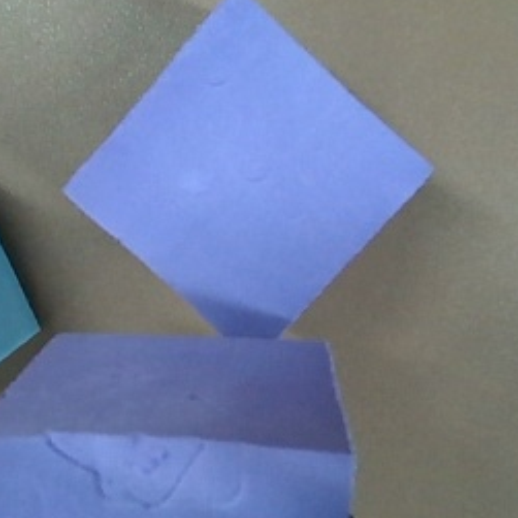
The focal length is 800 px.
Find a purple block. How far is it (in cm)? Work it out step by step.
Pixel: (246, 176)
Endpoints: (150, 89), (346, 263)
Size in the image = sqrt((346 - 150)^2 + (263 - 89)^2) = 262 px
Actual size ≈ 5.9 cm
Distance from the camera = focal length * actual size / size in the image = 800 * 5.9 / 262 = 18.0 cm
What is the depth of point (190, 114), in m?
0.18
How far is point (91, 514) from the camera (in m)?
0.12
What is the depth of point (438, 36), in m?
0.23
